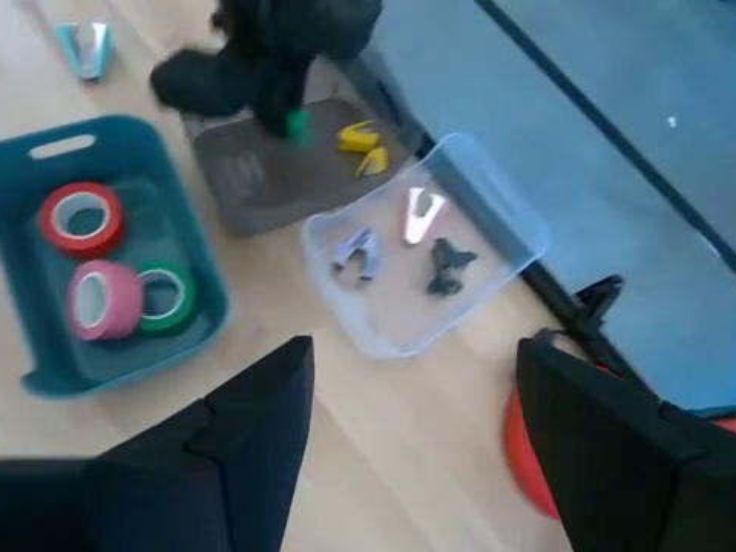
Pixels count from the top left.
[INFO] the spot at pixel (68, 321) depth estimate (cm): 41.2
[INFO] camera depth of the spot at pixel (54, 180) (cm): 41.8
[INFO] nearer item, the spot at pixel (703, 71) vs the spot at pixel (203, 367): spot at pixel (203, 367)
